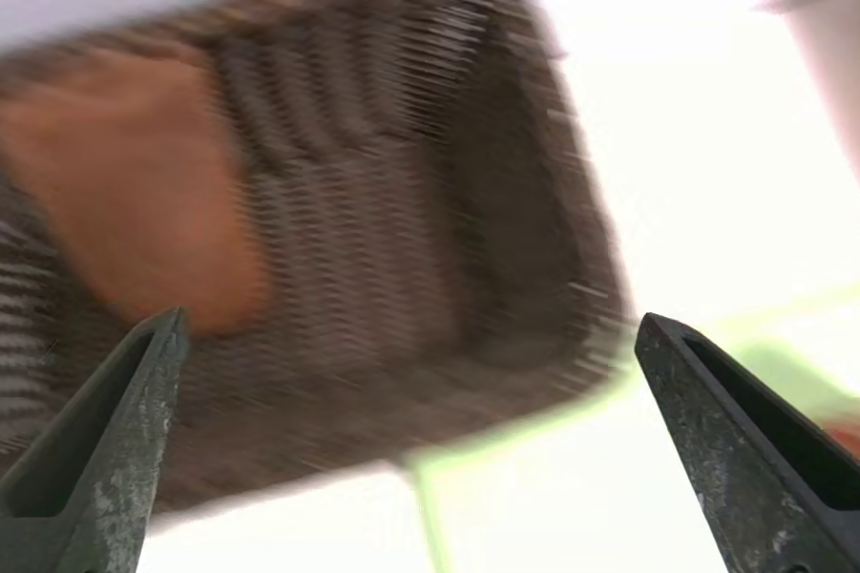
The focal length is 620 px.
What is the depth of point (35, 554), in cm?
6.9
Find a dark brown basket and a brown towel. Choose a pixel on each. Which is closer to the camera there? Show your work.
Dark brown basket: at (442, 328), depth ~ 32.4 cm
Brown towel: at (111, 137), depth ~ 22.6 cm
Depths: 22.6 < 32.4
Closer: brown towel
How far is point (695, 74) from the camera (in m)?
0.36
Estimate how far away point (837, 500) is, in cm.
8.0
